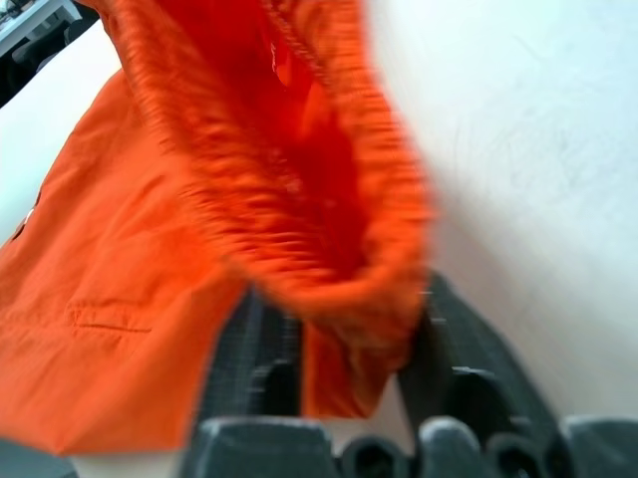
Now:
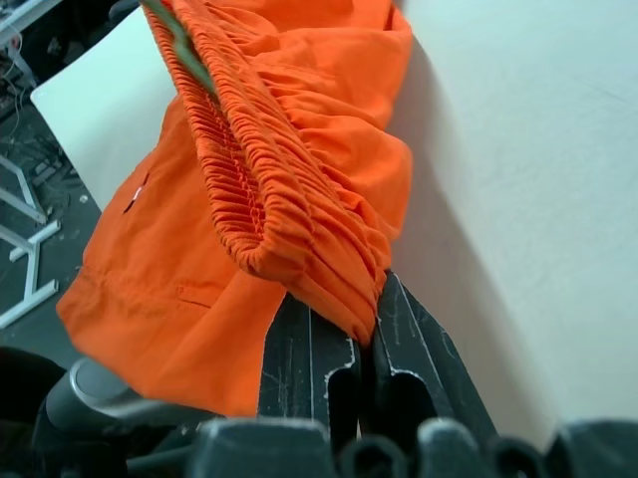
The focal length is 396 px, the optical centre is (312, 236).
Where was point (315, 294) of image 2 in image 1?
moved
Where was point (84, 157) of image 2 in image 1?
out of view
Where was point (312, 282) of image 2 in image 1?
moved
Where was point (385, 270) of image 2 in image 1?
on the gripper
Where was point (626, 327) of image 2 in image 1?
out of view
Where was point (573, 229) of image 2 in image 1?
out of view
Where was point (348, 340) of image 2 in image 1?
on the gripper
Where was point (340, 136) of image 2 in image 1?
moved
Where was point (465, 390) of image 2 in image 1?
on the gripper
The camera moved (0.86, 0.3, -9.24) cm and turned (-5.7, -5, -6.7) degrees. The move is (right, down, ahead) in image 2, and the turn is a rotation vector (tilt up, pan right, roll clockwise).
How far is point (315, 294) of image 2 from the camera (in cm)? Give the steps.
Same point in image 1: it moved, so can't triangulate
Depth by eye ≈ 6.5 cm
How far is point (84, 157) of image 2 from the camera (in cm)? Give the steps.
Same point in image 1: out of view, so can't triangulate
Depth by eye ≈ 40.5 cm
